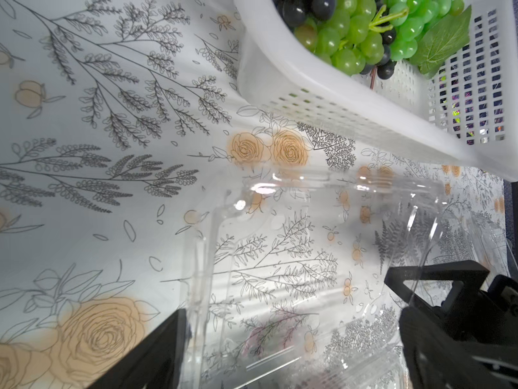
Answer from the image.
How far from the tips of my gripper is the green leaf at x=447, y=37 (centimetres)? 33.8 cm
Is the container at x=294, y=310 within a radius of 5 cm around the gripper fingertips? No
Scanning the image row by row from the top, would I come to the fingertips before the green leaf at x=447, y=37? No
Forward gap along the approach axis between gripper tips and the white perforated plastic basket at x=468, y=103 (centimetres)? 24.6 cm
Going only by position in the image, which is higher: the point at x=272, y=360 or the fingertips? The fingertips
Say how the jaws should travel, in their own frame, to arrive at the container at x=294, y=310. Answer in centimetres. 0.2 cm to the right, 8.5 cm down, 6.6 cm forward
